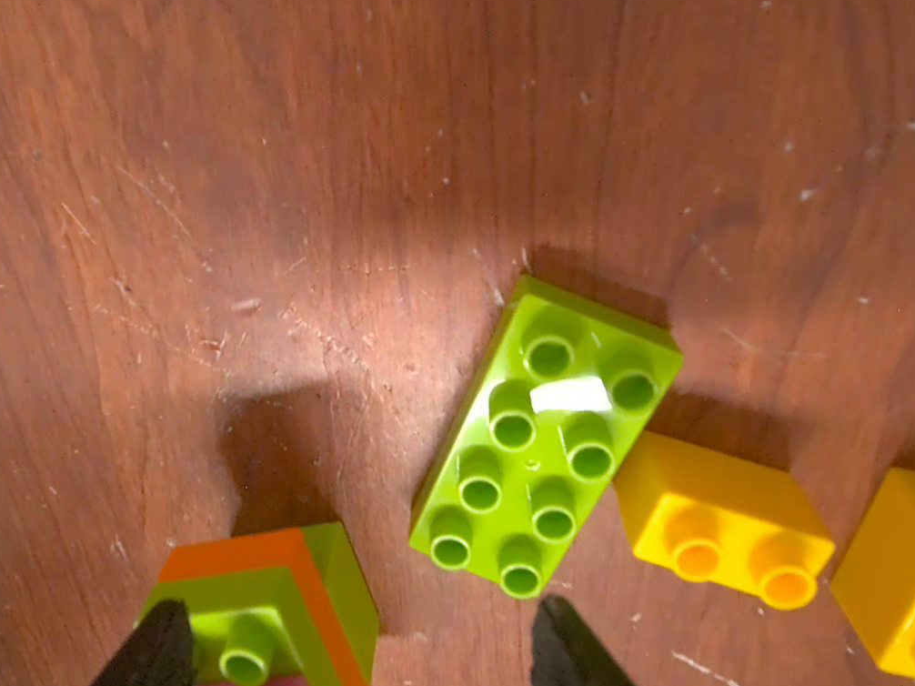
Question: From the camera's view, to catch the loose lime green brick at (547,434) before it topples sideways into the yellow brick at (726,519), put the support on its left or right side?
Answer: right

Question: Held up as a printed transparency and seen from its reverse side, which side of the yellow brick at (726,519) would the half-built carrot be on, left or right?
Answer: right

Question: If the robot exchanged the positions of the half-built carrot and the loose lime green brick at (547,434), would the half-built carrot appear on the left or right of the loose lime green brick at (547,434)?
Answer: right

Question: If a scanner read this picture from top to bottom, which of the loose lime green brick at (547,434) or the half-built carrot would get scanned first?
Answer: the loose lime green brick

